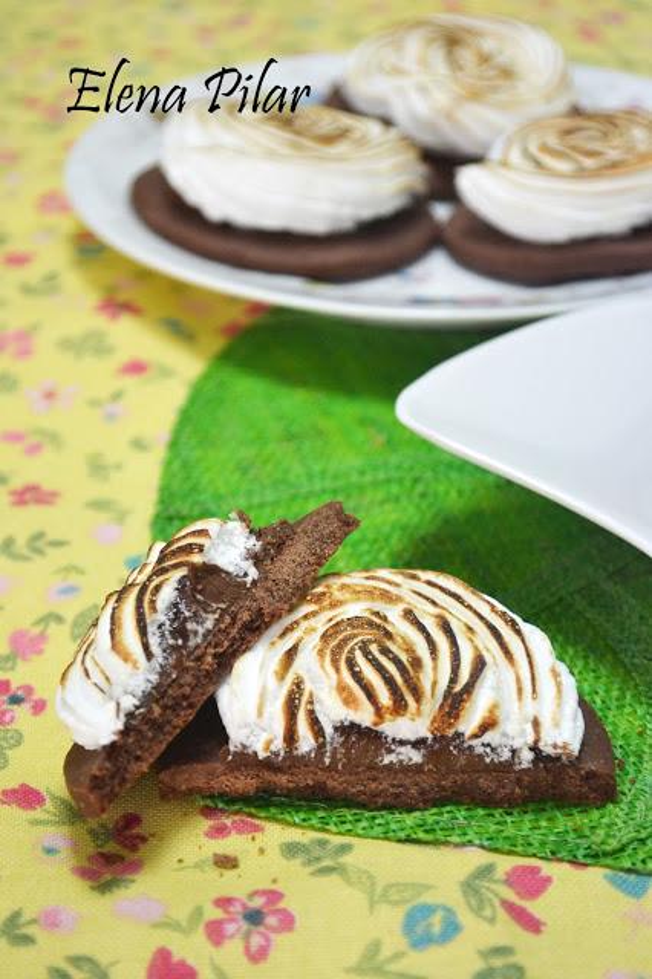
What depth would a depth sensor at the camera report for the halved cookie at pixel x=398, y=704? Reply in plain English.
Approximately 0.326 m.
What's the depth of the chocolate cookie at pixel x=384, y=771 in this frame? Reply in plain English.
0.330 m.
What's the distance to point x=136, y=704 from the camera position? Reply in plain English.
About 0.322 m from the camera.
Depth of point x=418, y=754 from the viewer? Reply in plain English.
Roughly 0.329 m from the viewpoint.
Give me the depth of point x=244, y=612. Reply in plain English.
Approximately 0.336 m.
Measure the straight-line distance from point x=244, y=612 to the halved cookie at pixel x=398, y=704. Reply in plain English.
It's about 0.033 m.
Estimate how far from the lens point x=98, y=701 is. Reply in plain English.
The camera is 0.324 m from point x=98, y=701.
